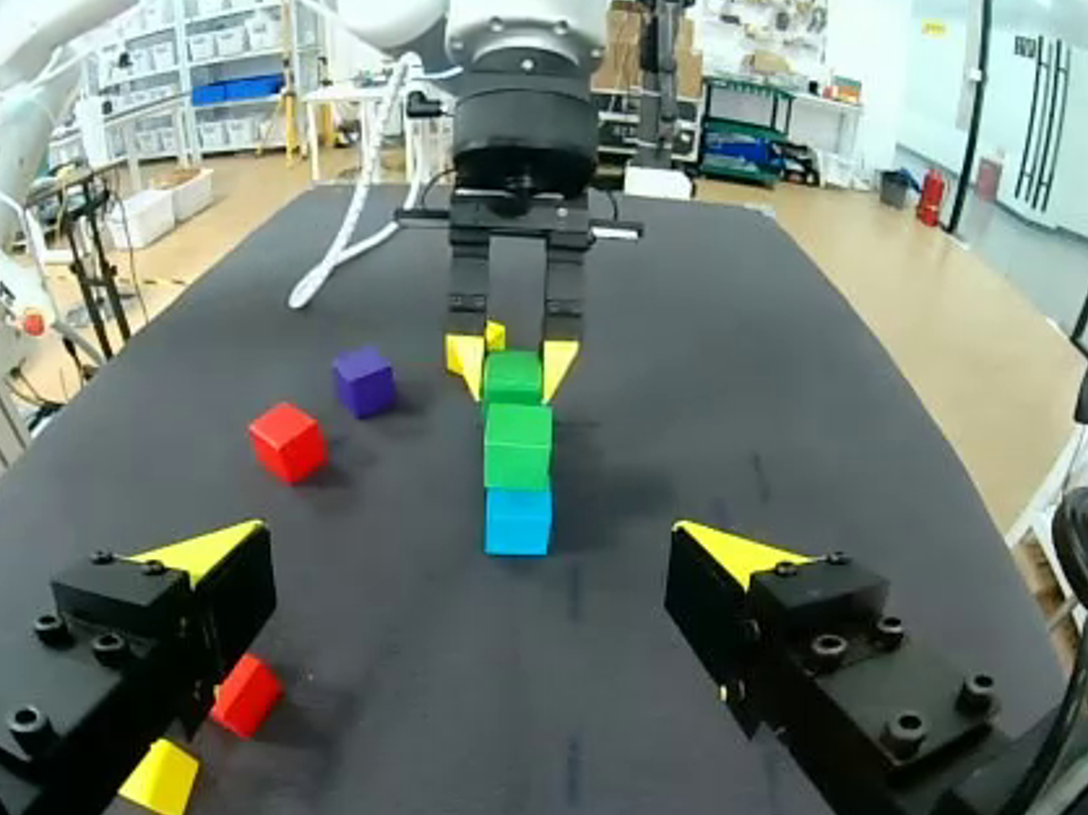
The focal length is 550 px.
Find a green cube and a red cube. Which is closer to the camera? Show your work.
Green cube: at (516, 428), depth ~ 25.0 cm
Red cube: at (292, 449), depth ~ 28.5 cm
Depths: 25.0 < 28.5
Closer to the camera: green cube
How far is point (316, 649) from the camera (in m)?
0.21
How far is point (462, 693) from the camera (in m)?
0.19
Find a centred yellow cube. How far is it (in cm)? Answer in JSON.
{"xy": [175, 761], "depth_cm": 13.3}
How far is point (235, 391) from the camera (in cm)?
36.1
